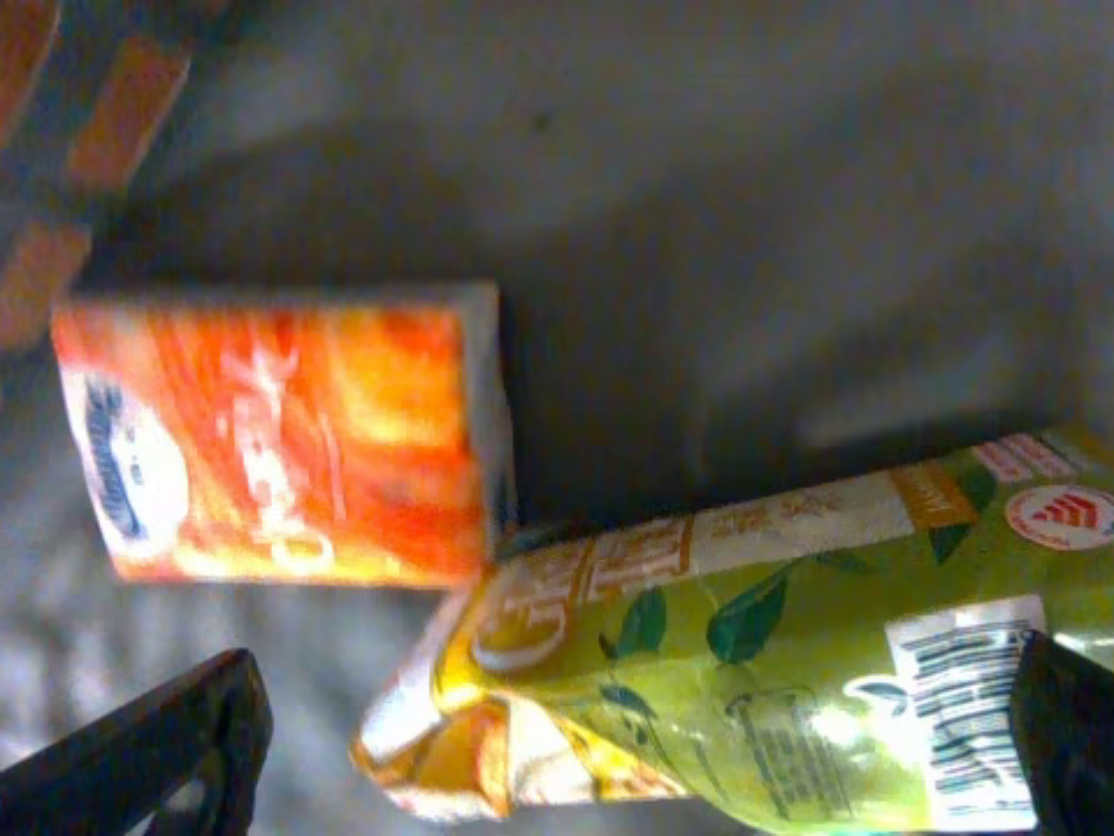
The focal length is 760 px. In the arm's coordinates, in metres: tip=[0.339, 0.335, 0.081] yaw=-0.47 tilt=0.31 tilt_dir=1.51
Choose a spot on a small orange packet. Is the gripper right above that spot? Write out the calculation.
Small orange packet: pixel (288, 428)
Where the gripper would land: (654, 632)
Error right in the picture ≈ -0.065 m
Error up in the picture ≈ 0.026 m
Picture right, in the arm's axes = (cos(yaw), sin(yaw)) = (cos(-0.47), sin(-0.47)) = (0.892, -0.453)
Picture up, in the arm's axes = (-sin(yaw), cos(yaw)) = (0.453, 0.892)
Move = error right * picture right + error up * picture up = -0.065 * (0.892, -0.453) + 0.026 * (0.453, 0.892) = (-0.046, 0.053) m
Goal = tip + move = (0.339, 0.335) + (-0.046, 0.053) = (0.293, 0.388) m
Length of the move = sqrt((-0.046)^2 + 0.053^2) = 0.070 m
Lined up (within 0.02 m)? 0.070 >= 0.02, so no
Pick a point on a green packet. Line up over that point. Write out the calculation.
Green packet: pixel (748, 653)
Where the gripper would land: (654, 632)
Error right in the picture ≈ 0.013 m
Error up in the picture ≈ 0.000 m
Picture right, in the arm's axes = (cos(yaw), sin(yaw)) = (cos(-0.47), sin(-0.47)) = (0.892, -0.453)
Picture up, in the arm's axes = (-sin(yaw), cos(yaw)) = (0.453, 0.892)
Move = error right * picture right + error up * picture up = 0.013 * (0.892, -0.453) + 0.000 * (0.453, 0.892) = (0.012, -0.006) m
Goal = tip + move = (0.339, 0.335) + (0.012, -0.006) = (0.351, 0.329) m
Length of the move = sqrt(0.012^2 + (-0.006)^2) = 0.013 m
Lined up before the move (within 0.02 m)? 0.013 < 0.02, so yes
